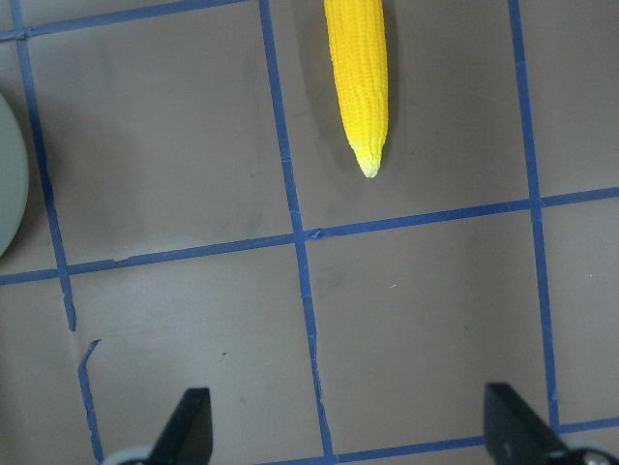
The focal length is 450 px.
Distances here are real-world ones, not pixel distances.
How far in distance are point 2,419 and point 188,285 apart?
0.26 meters

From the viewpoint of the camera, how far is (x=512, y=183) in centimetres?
44.4

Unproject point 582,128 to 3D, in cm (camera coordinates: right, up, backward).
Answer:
(26.5, 10.3, -43.6)

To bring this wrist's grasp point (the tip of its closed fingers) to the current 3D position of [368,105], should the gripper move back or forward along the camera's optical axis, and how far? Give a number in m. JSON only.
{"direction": "forward", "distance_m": 0.235}

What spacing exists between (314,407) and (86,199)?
1.042ft

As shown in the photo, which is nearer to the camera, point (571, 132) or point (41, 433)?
point (571, 132)

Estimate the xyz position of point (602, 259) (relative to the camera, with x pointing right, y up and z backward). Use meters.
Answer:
(0.293, -0.025, -0.451)

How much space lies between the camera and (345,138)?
441 millimetres

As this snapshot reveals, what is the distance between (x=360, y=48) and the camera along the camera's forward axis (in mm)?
388

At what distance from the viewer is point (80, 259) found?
0.46 meters

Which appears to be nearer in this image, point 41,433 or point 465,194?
point 465,194

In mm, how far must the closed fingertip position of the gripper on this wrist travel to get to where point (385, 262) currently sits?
303

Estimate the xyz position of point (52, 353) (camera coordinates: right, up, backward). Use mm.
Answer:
(-272, -125, -472)

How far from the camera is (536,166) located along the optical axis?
44.1 cm

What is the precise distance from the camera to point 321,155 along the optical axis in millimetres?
444

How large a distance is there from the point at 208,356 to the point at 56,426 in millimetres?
185

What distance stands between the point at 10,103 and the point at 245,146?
23.7 cm

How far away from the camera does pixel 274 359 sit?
18.43 inches

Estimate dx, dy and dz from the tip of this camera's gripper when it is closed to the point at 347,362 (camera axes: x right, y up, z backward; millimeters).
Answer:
(26, -76, -307)

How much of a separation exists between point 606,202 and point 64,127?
544mm

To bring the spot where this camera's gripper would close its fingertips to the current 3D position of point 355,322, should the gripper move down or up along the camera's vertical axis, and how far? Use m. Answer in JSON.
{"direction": "down", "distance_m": 0.033}

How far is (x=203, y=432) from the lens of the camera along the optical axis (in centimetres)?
13.6

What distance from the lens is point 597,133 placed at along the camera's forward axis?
437 mm

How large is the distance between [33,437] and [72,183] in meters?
0.28
